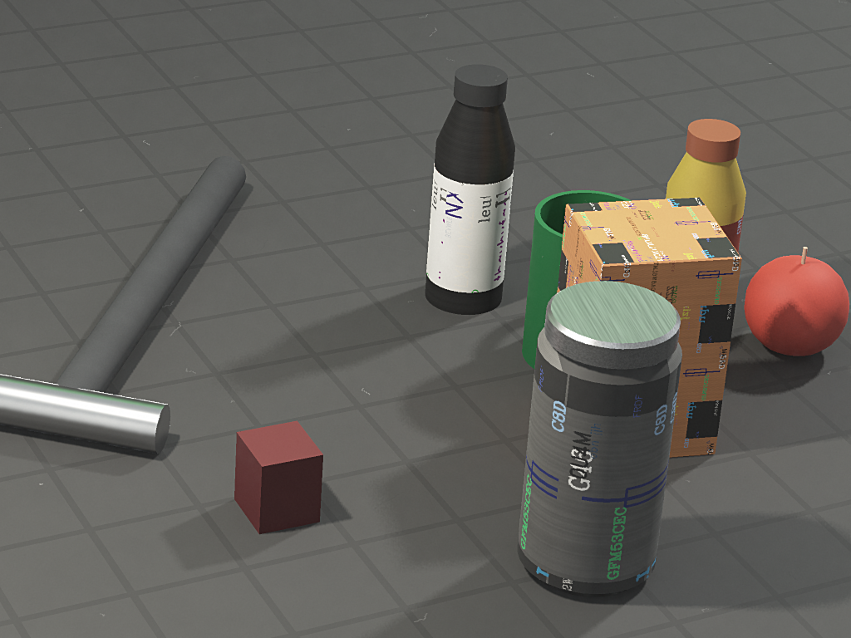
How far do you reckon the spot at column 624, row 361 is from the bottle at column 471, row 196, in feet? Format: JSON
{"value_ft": 1.0}
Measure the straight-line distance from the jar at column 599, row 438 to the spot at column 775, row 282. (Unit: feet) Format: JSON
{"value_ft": 0.9}
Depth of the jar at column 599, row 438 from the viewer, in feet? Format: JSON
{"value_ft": 4.3}
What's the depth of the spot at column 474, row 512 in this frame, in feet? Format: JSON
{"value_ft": 4.7}
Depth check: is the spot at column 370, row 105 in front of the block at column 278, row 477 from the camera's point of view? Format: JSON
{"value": false}
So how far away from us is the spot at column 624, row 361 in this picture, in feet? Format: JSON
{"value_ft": 4.2}
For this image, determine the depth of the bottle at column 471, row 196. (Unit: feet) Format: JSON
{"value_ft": 5.1}
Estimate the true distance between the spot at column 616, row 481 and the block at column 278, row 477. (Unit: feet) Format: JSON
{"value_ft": 0.6}
